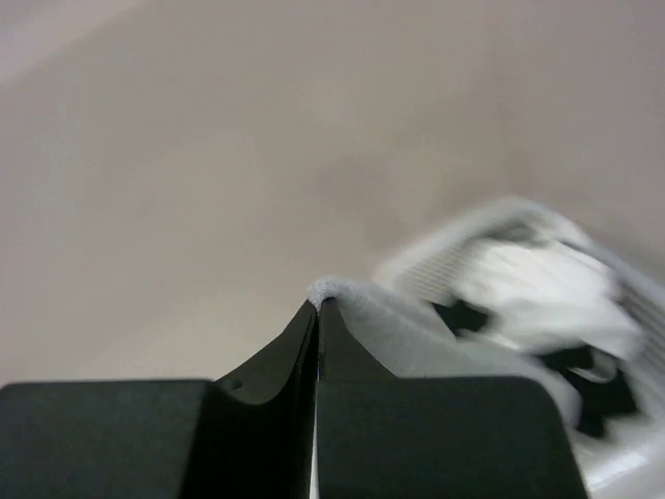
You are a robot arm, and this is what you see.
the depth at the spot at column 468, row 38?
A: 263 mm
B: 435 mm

B: 435 mm

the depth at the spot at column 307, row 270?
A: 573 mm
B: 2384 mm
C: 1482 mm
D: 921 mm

A: 573 mm

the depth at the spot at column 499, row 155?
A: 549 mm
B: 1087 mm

A: 549 mm

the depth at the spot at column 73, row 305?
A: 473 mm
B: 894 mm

A: 473 mm

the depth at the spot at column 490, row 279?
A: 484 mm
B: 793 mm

A: 484 mm

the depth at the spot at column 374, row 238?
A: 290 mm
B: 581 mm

B: 581 mm

